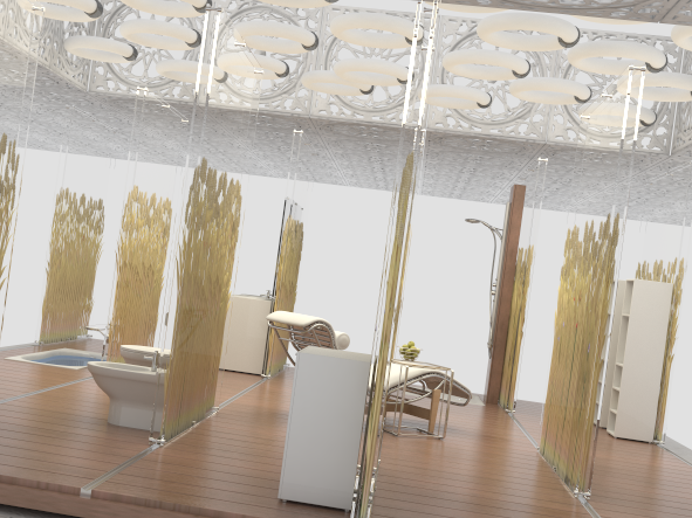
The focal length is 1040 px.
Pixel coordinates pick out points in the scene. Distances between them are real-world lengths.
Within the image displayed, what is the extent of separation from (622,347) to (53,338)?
5.96m

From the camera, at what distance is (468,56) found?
28.0 feet

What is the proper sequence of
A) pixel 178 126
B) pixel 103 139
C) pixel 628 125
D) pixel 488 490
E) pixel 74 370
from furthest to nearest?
pixel 103 139 → pixel 178 126 → pixel 74 370 → pixel 628 125 → pixel 488 490

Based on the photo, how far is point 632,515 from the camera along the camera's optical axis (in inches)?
236

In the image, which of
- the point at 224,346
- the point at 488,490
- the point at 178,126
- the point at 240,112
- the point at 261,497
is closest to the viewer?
the point at 261,497

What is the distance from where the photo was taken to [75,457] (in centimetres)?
532

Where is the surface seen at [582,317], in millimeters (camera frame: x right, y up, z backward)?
(1517, -378, -6827)

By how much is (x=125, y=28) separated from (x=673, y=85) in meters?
4.57

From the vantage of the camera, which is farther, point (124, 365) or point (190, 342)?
point (124, 365)

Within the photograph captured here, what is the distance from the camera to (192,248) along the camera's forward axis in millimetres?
6100

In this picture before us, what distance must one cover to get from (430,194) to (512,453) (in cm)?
1049

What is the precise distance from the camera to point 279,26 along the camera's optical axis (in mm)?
8353

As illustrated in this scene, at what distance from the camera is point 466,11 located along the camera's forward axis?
7040 mm

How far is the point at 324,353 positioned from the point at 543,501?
1772 mm

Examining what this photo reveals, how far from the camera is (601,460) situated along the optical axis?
8113 mm

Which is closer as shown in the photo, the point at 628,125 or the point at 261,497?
the point at 261,497

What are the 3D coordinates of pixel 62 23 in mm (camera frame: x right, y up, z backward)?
(-2839, 2361, -10246)

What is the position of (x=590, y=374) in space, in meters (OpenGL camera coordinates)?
(1.45, -0.69, -6.29)

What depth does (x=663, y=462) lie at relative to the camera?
27.9 ft

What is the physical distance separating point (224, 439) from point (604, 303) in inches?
98.2

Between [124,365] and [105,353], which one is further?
[105,353]

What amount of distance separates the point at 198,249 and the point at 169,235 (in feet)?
15.2

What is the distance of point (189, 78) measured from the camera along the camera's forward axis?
1094cm
